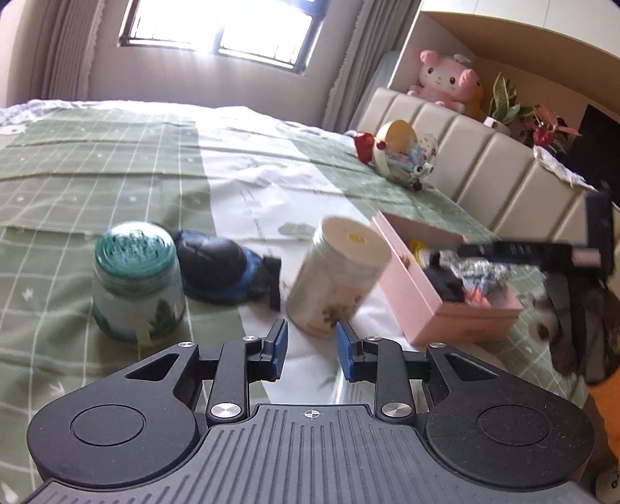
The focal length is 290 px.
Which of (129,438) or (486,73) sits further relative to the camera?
(486,73)

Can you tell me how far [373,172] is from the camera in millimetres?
916

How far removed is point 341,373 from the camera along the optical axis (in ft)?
0.805

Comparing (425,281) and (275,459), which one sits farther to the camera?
(425,281)

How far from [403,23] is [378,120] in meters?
1.305

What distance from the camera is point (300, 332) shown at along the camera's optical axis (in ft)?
0.915

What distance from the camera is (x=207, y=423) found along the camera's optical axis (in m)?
0.058

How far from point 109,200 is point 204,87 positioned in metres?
1.774

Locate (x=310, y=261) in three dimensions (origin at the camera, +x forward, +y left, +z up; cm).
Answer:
(26.0, 0.2, -0.5)

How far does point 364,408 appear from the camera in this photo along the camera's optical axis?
62 mm

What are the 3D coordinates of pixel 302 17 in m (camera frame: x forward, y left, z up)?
(1.624, 0.071, 1.775)

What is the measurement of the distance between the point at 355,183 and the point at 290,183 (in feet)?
0.723

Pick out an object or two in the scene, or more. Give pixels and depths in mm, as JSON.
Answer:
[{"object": "dark pouch", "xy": [224, 270], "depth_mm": 282}, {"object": "white jar", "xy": [338, 271], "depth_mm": 241}, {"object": "bed", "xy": [116, 163], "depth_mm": 428}]

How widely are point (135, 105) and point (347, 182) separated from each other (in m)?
0.855

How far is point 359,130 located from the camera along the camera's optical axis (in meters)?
1.401

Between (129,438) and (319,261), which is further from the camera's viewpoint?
(319,261)

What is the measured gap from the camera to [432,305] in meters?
0.287

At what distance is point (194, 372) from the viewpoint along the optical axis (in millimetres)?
84
